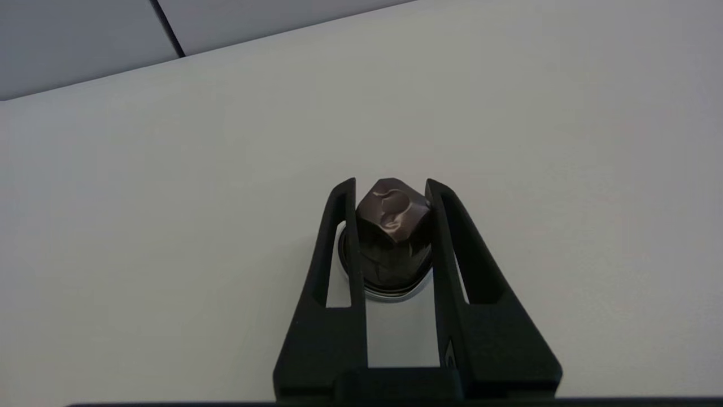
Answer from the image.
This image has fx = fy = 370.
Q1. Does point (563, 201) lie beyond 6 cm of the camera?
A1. Yes.

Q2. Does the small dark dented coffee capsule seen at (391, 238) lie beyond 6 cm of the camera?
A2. Yes.

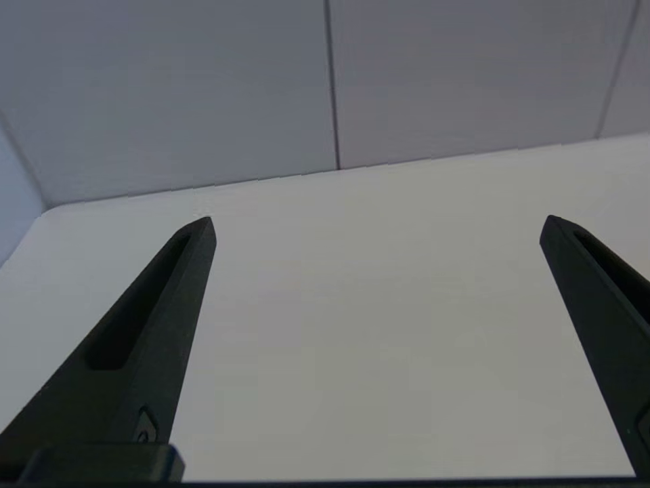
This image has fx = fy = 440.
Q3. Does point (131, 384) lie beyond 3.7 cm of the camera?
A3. Yes.

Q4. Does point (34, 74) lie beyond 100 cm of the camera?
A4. No.

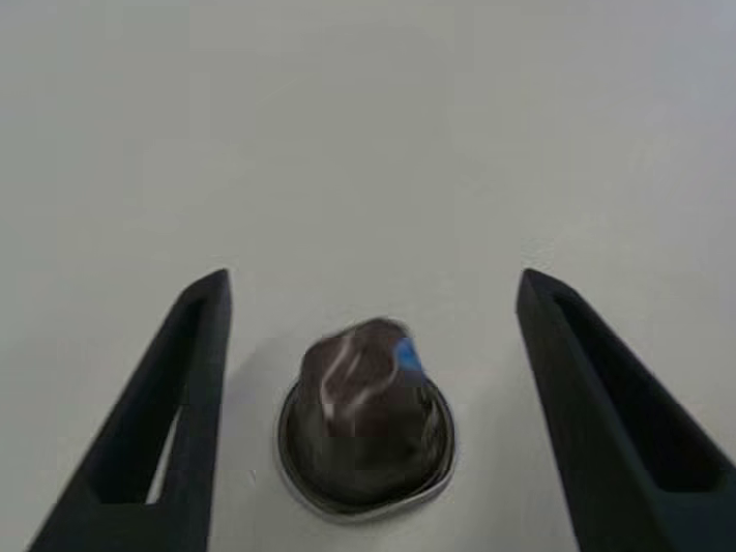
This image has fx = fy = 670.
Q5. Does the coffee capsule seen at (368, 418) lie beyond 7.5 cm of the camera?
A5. Yes.

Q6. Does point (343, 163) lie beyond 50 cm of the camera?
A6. No.

